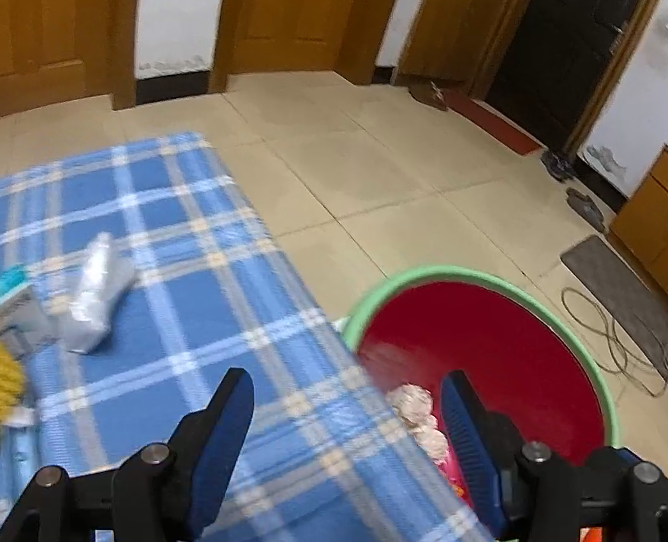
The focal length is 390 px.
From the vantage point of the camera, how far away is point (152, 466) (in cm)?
6.8

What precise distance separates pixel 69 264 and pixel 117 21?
1.49m

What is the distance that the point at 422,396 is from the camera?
17.25 inches

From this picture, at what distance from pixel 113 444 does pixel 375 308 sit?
20.0 centimetres

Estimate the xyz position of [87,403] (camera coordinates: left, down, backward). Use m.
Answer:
(0.134, 0.071, -0.173)

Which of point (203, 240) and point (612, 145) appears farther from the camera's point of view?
point (612, 145)

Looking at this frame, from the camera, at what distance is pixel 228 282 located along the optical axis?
0.25 m

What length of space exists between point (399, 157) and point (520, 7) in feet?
5.65

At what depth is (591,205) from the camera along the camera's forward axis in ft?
5.80

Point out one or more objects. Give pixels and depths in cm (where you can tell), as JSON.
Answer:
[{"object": "small teal-and-white box", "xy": [14, 307], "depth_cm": 15.4}, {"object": "crumpled clear plastic wrapper", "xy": [97, 294]}, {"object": "blue plaid tablecloth", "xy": [203, 313], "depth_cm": 23.2}]

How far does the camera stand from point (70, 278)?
8.70 inches

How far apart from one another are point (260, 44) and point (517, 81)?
5.812 ft

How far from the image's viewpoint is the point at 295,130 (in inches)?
61.00

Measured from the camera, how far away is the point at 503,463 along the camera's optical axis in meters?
0.07

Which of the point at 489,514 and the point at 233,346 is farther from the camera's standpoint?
the point at 233,346

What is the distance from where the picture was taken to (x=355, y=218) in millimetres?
1240

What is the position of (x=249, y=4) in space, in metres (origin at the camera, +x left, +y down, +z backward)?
(0.427, -1.303, -1.570)

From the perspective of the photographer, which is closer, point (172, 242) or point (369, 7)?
point (172, 242)
